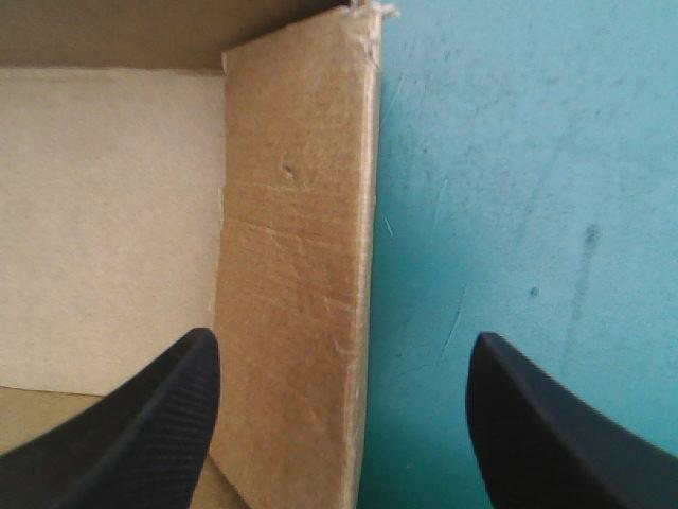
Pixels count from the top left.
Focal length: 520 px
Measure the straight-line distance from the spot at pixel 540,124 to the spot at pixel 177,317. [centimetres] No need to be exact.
21 cm
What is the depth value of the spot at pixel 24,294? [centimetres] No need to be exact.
29 cm
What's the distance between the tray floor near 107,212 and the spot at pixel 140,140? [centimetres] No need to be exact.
4 cm
